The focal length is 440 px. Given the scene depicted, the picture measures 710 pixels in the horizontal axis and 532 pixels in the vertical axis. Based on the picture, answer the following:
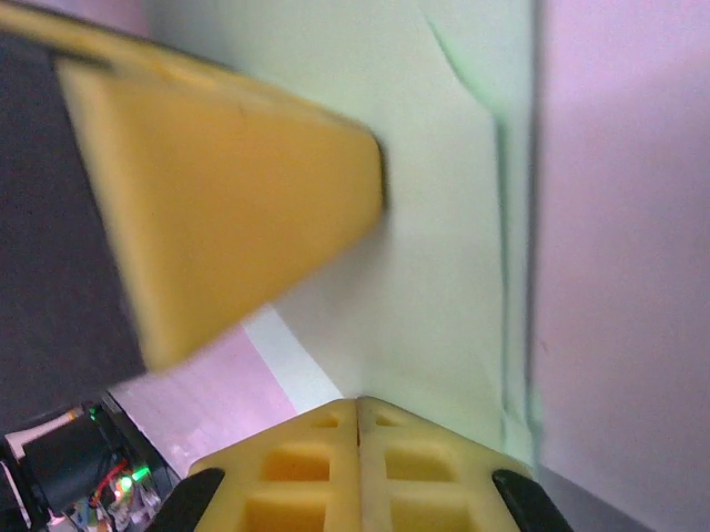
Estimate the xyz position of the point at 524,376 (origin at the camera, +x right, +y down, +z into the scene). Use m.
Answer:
(0.025, 0.016, 0.063)

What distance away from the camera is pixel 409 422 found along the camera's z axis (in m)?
0.078

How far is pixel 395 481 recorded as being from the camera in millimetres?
61

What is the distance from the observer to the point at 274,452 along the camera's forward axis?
0.071m

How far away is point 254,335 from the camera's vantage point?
12.4cm

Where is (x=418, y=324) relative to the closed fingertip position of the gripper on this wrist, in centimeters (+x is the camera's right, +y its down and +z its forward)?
(1.0, -2.4, -1.9)

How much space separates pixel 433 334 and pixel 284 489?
0.033 meters

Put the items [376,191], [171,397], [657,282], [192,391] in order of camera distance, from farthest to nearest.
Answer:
[171,397]
[192,391]
[376,191]
[657,282]

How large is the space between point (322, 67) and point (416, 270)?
0.036 metres

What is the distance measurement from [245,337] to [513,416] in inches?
3.29

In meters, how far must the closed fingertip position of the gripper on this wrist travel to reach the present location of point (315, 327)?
0.023

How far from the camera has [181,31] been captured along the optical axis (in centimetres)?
9.6

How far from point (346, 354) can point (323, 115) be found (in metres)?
0.051

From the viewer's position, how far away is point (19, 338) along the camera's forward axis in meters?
0.049

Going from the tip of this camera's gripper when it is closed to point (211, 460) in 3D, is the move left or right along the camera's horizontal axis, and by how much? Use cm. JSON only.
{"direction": "left", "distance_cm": 2.3}

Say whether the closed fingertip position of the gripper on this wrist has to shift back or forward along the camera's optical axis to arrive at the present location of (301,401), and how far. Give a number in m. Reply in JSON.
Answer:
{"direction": "forward", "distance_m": 0.023}

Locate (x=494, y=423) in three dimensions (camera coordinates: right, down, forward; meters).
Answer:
(0.023, 0.026, 0.070)

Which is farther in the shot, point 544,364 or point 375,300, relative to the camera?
point 375,300

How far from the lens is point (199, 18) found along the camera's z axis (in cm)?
9.0

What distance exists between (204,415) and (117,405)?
221 millimetres

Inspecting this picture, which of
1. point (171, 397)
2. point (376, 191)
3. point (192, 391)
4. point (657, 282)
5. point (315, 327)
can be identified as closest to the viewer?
point (657, 282)

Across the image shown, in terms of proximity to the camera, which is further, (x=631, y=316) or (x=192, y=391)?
(x=192, y=391)

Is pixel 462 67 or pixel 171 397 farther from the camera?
pixel 171 397

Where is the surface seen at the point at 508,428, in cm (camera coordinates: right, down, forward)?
(2.5, 2.6, 6.9)

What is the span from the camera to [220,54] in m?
0.089

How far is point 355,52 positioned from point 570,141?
0.034m

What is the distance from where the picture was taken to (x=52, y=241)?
4.5 centimetres
